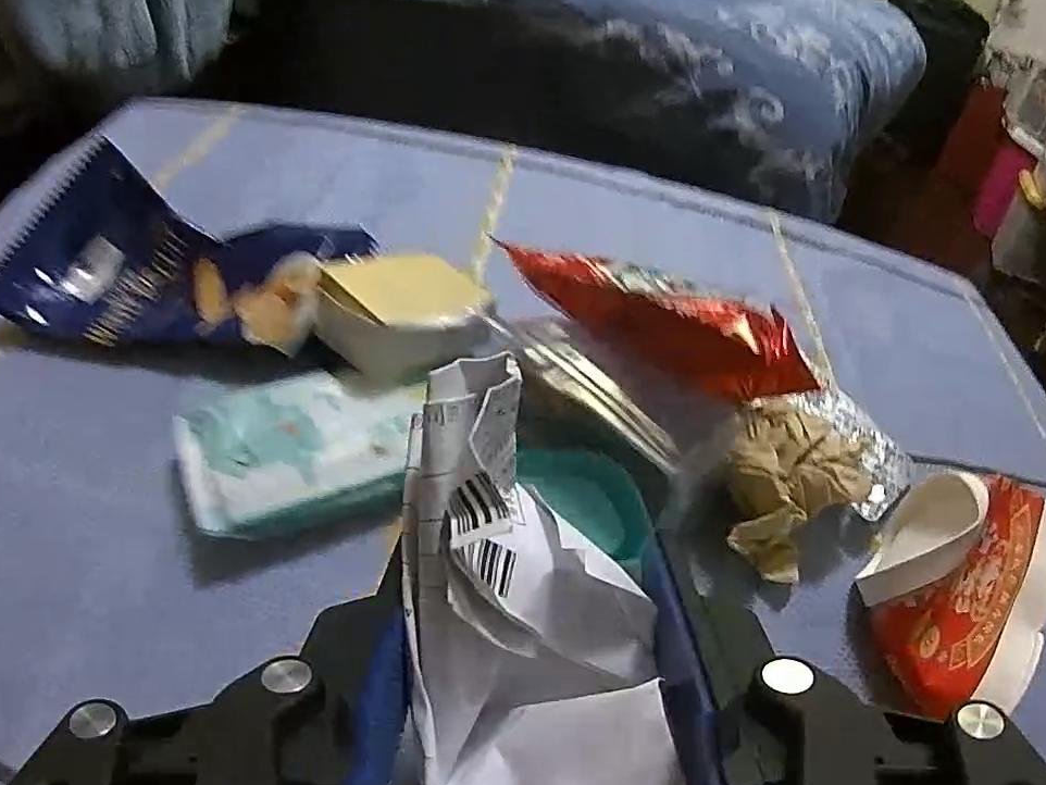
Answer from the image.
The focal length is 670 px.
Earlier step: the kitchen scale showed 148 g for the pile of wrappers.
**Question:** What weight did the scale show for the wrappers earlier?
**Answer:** 148 g

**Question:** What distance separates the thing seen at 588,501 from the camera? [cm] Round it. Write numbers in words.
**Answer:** Eighteen centimetres

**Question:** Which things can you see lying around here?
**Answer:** There is a dark blue snack packet, a shiny red packet, crumpled brown paper, white paper with barcodes, a red and cream paper item, a white and teal item and a small container with a pale yellow top, all on a blue table surface.

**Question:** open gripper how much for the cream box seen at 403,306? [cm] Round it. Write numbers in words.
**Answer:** Five centimetres

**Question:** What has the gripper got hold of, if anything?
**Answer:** It seems to be holding a crumpled piece of white paper with barcodes printed on it.

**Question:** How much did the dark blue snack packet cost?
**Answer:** Can't tell from the photo.

